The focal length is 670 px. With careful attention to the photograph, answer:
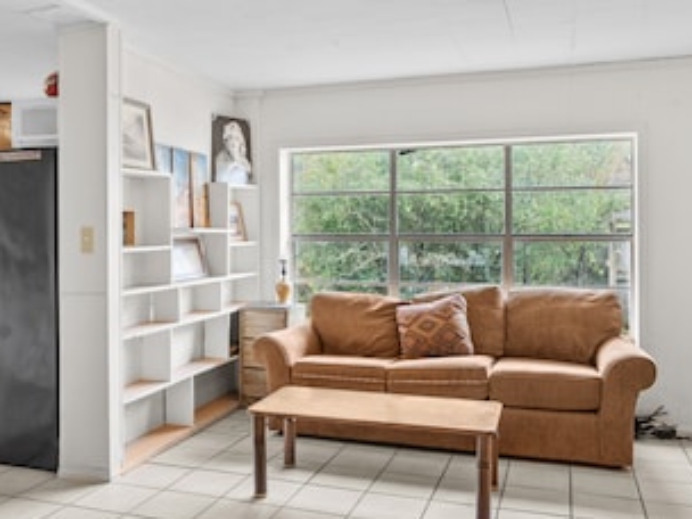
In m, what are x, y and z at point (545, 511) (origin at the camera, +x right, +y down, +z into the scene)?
(0.95, 1.21, 3.27)

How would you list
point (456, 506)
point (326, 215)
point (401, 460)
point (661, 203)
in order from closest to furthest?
point (456, 506) < point (401, 460) < point (661, 203) < point (326, 215)

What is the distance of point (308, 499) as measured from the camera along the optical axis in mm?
3364

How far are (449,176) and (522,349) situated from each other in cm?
148

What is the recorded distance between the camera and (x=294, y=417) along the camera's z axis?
3321mm

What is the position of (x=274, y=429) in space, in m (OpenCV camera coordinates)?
(-0.49, 1.14, 4.52)

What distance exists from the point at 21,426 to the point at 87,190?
1430 mm

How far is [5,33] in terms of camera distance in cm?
371

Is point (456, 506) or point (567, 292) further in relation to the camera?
point (567, 292)

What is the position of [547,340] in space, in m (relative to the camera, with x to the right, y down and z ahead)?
(1.34, 0.54, 4.53)

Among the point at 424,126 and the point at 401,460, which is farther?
the point at 424,126

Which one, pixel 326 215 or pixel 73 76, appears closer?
pixel 73 76

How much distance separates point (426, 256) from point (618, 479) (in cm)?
216

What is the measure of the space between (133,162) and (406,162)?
2209 millimetres

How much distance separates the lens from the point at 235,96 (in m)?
5.57

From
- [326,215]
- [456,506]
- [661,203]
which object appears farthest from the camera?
[326,215]

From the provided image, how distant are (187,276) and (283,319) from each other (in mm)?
806

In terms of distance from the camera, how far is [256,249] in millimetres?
5552

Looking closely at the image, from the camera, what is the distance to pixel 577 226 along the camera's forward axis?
500 cm

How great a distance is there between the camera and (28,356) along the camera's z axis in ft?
12.4

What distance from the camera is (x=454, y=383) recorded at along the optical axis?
4.12 m

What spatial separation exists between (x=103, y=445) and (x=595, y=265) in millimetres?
3553

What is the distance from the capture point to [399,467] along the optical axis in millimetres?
3860
